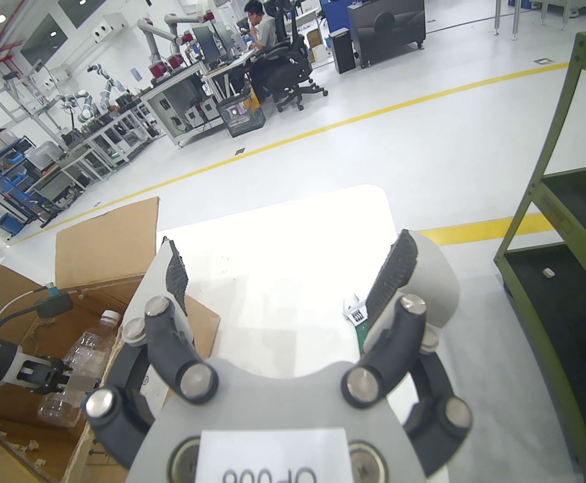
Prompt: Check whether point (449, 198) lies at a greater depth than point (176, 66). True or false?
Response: False.

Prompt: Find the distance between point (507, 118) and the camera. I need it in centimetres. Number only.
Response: 126.9

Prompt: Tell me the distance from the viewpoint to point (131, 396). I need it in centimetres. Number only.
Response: 6.6

